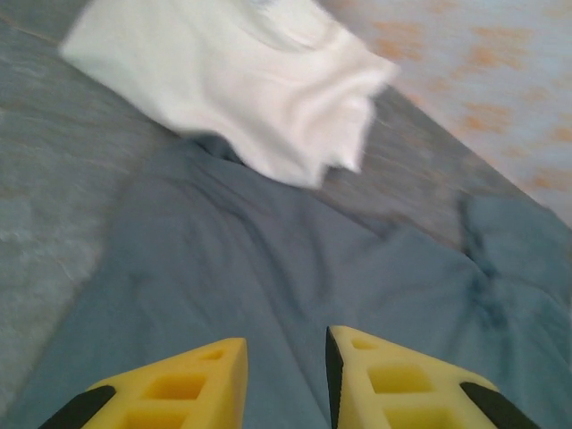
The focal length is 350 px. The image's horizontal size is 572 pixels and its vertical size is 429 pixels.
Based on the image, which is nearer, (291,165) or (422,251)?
(291,165)

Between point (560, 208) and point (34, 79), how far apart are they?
62.9 centimetres

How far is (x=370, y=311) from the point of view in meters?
0.33

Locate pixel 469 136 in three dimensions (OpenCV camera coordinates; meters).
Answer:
(0.235, -0.099, 0.437)

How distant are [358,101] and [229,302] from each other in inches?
7.33

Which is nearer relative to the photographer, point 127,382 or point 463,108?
point 127,382

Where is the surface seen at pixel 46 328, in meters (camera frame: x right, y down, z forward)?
(-0.146, 0.070, 0.216)

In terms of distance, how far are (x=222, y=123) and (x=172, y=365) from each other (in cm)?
21.0

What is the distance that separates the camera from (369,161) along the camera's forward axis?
0.36 metres

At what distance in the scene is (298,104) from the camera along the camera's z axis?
0.25 meters

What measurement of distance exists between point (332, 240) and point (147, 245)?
6.30 inches

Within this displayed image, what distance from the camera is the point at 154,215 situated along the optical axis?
0.26 meters

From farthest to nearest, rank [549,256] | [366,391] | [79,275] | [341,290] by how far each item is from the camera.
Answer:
[549,256], [341,290], [79,275], [366,391]

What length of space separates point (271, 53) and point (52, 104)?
0.16 metres

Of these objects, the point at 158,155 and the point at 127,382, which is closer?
the point at 127,382

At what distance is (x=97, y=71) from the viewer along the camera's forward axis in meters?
0.24

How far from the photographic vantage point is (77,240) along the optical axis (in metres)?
0.23

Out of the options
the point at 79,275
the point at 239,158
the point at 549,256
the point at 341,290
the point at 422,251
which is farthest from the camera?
the point at 549,256

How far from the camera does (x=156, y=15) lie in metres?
0.24

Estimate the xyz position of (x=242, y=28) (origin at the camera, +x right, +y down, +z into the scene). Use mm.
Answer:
(-28, -133, 249)

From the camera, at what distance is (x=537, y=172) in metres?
0.45

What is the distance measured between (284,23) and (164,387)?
258 mm

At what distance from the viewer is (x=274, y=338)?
28.2 centimetres
